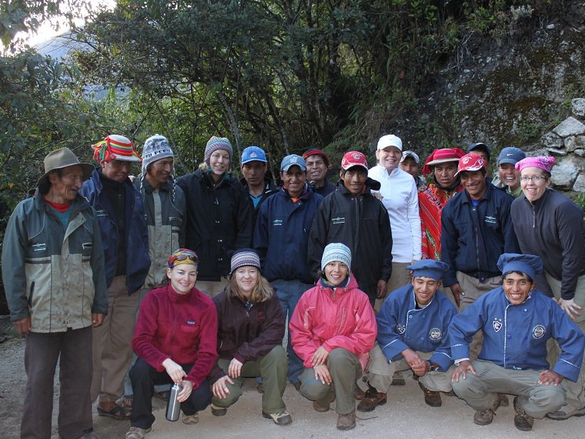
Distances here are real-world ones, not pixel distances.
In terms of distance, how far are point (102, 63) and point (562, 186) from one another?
275 inches

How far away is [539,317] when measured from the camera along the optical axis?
4101 millimetres

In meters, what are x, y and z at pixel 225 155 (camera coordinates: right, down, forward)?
(-0.62, -0.60, 5.02)

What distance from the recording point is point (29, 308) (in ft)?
11.8

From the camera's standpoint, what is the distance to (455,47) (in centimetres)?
852

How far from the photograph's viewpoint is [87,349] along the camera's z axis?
3.83 m

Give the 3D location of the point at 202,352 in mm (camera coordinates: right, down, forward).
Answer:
(-702, 1039, 4185)

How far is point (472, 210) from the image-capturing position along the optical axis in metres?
4.77

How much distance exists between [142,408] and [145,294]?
970mm

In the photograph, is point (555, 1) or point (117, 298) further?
point (555, 1)

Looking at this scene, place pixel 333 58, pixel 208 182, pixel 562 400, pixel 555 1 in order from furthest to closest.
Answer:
1. pixel 333 58
2. pixel 555 1
3. pixel 208 182
4. pixel 562 400

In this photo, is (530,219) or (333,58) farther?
(333,58)

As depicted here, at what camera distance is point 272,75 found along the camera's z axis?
8.84 metres

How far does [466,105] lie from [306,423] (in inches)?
224

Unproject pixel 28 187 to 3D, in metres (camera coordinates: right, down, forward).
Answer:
(-3.64, -0.43, 7.43)

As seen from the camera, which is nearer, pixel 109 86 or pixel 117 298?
pixel 117 298

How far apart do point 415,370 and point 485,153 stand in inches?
99.1

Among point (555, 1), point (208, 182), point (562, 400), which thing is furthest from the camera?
point (555, 1)

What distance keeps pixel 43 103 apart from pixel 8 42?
85cm

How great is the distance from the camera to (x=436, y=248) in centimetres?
547

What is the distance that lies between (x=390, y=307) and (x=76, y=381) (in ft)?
8.33

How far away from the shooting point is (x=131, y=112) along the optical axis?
968cm

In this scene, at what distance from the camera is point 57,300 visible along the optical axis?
362 cm
